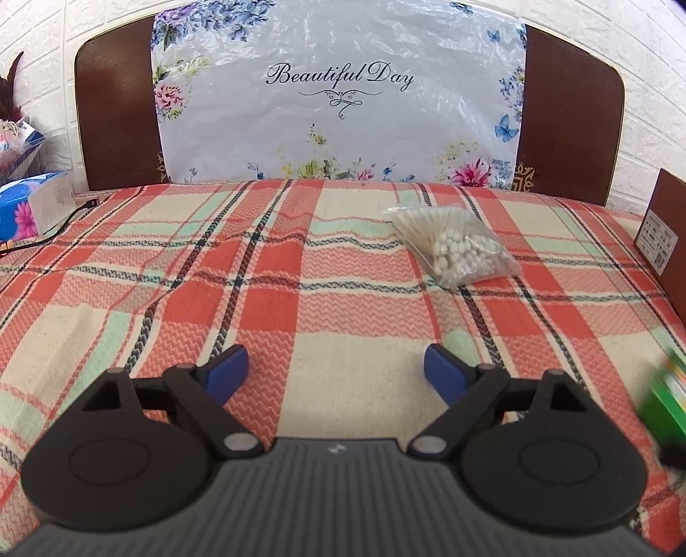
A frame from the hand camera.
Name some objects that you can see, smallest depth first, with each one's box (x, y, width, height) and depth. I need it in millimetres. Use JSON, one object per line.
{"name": "clear plastic bag", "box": [385, 206, 136, 83], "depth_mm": 189}
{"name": "brown leather chair", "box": [75, 16, 549, 189], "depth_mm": 295}
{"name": "white floral plastic sheet", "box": [151, 0, 376, 189], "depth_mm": 315}

